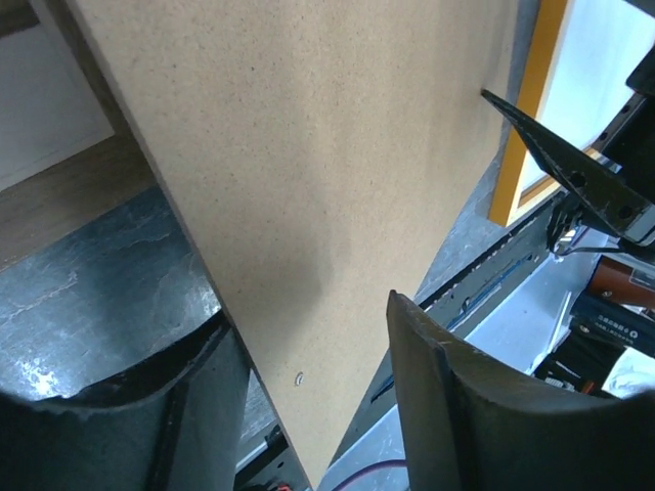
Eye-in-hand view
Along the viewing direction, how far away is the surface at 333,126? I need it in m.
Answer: 0.144 metres.
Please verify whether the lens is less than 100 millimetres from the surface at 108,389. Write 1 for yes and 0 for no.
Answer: 1
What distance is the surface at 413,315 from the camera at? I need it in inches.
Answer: 4.7 inches.
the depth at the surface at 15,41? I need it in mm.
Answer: 110 millimetres.
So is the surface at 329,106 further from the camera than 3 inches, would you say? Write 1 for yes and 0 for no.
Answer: 1
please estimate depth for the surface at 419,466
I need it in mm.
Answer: 99 millimetres.
